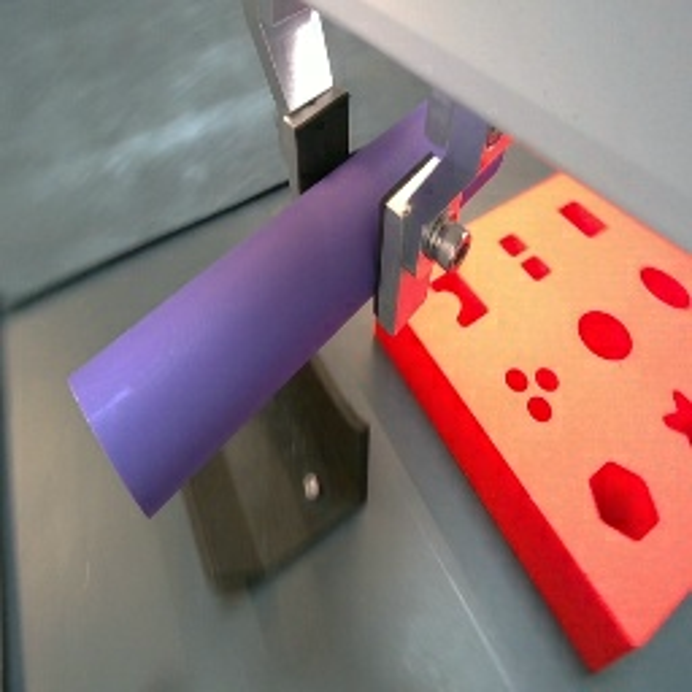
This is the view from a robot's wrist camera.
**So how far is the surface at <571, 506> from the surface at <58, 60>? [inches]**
about 20.2 inches

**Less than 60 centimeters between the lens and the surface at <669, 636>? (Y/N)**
Y

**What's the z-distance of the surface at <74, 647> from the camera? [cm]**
about 25.2 centimeters

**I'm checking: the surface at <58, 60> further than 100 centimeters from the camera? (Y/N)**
N

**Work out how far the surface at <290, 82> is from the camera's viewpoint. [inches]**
about 5.7 inches

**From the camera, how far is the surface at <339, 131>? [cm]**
about 15.6 centimeters

